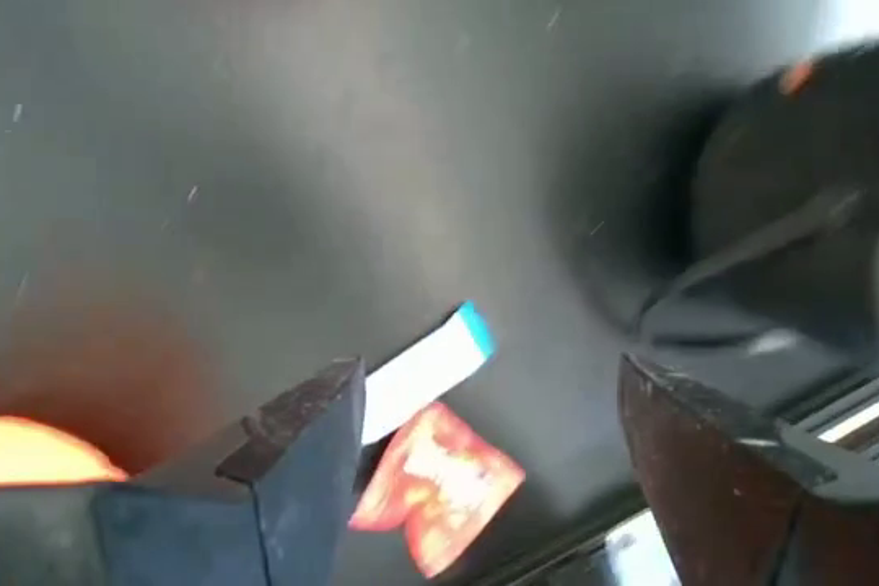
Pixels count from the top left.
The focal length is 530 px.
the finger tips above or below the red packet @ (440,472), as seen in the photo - Above.
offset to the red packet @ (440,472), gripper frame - 1 cm left, 14 cm down and 15 cm forward.
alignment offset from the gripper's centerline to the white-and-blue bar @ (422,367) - 2 cm left and 8 cm down.
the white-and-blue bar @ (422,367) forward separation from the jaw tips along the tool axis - 15 cm.
